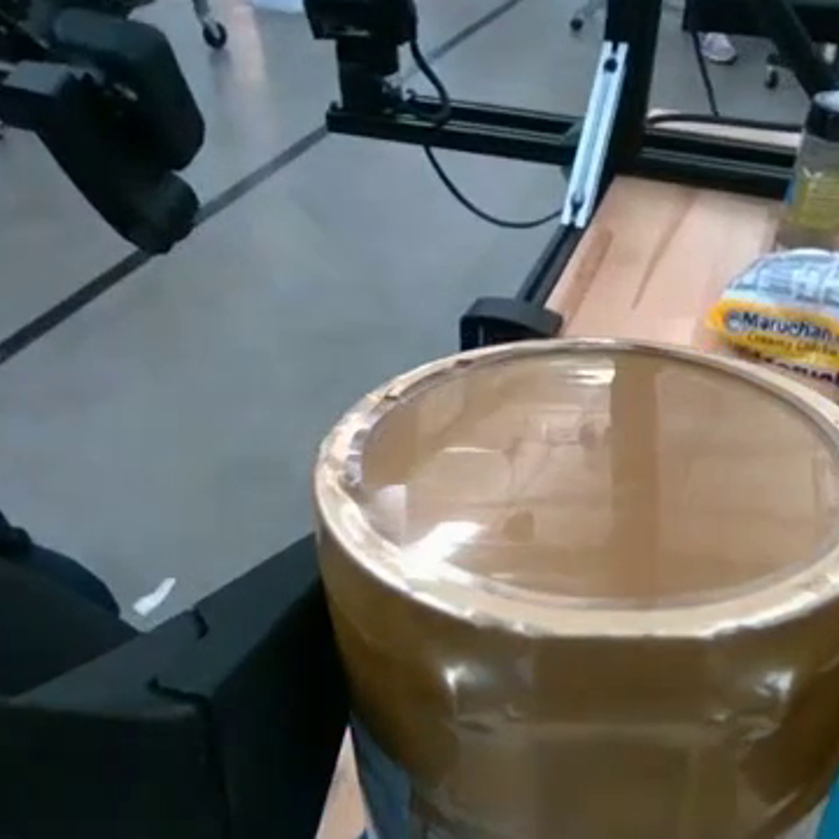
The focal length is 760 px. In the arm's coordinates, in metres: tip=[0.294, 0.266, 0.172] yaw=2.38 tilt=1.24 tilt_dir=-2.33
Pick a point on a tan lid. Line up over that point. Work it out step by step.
Tan lid: at (583, 488)
Where the gripper would land: (584, 550)
Error right in the picture ~ -0.002 m
Error up in the picture ~ -0.008 m, ignoring height (the point only appears above the landing spot because of the viewpoint)
Picture right, in the arm's axes = (cos(yaw), sin(yaw)) = (cos(2.38), sin(2.38)) = (-0.724, 0.690)
Picture up, in the arm's axes = (-sin(yaw), cos(yaw)) = (-0.690, -0.724)
Move = error right * picture right + error up * picture up = -0.002 * (-0.724, 0.690) + (-0.008) * (-0.690, -0.724) = (0.007, 0.004) m
Target = tip + move = (0.294, 0.266) + (0.007, 0.004) = (0.301, 0.270) m
Length of the move = sqrt(0.007**2 + 0.004**2) = 0.008 m
Lined up before moving (within 0.02 m)? 0.008 < 0.02, so yes
